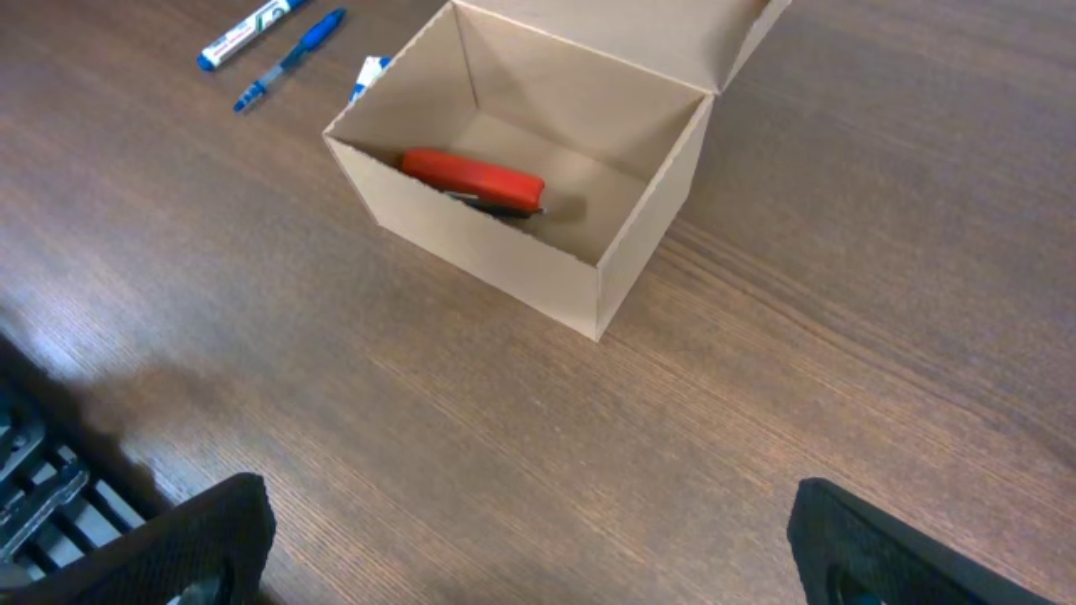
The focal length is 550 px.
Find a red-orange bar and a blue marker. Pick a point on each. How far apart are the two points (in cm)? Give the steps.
Red-orange bar: pixel (506, 187), depth: about 37.8 cm
Blue marker: pixel (256, 24), depth: about 51.1 cm
Difference across the image: about 30.4 cm
Depth difference = 51.1 - 37.8 = 13.3 cm
Total distance = sqrt(difference across the image^2 + depth difference^2) = sqrt(30.4^2 + 13.3^2) = 33.2 cm
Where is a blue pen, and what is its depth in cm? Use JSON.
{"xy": [320, 32], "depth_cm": 50.3}
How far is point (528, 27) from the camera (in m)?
0.350
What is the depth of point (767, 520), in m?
0.307
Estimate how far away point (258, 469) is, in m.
0.348
